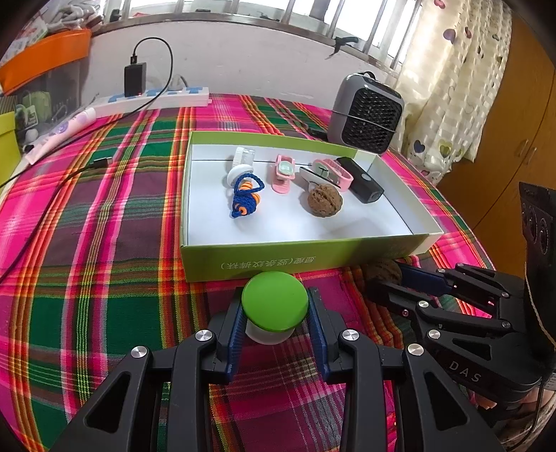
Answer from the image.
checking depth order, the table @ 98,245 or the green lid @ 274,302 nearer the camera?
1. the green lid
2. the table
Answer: 1
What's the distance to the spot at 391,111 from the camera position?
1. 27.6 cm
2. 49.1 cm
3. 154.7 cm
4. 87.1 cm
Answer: 1
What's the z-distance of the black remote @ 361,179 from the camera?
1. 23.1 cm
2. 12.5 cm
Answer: 1
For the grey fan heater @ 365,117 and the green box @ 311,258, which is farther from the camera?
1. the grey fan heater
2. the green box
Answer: 1
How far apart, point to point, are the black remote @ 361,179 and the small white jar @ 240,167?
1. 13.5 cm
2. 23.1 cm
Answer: 1
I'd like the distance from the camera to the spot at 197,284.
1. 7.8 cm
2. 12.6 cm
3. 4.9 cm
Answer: 2
